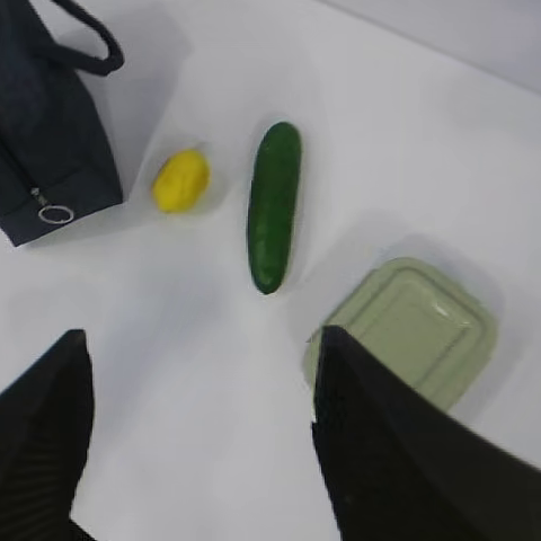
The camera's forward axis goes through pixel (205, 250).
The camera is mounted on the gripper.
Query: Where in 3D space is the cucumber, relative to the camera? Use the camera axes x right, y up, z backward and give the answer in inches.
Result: (2.5, 2.1, -19.8)
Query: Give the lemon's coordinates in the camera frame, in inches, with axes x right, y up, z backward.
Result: (-0.8, 2.7, -20.5)
